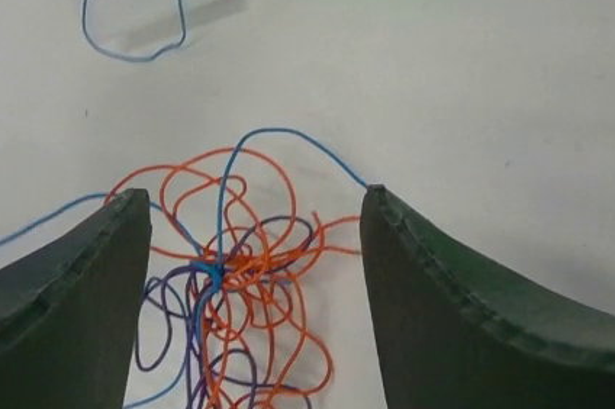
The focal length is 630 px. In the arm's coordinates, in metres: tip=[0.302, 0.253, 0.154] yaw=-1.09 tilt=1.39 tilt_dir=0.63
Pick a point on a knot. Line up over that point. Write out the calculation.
Knot: pixel (256, 270)
Where the gripper would land: (488, 288)
Error right in the picture ≈ -0.116 m
Error up in the picture ≈ 0.023 m
Picture right, in the arm's axes = (cos(yaw), sin(yaw)) = (cos(-1.09), sin(-1.09)) = (0.462, -0.887)
Picture up, in the arm's axes = (-sin(yaw), cos(yaw)) = (0.887, 0.462)
Move = error right × picture right + error up × picture up = -0.116 × (0.462, -0.887) + 0.023 × (0.887, 0.462) = (-0.033, 0.114) m
Target = tip + move = (0.302, 0.253) + (-0.033, 0.114) = (0.269, 0.367) m
Distance to move = √((-0.033)² + 0.114²) = 0.119 m
Lined up before moving (within 0.02 m)? 0.119 ≥ 0.02, so no
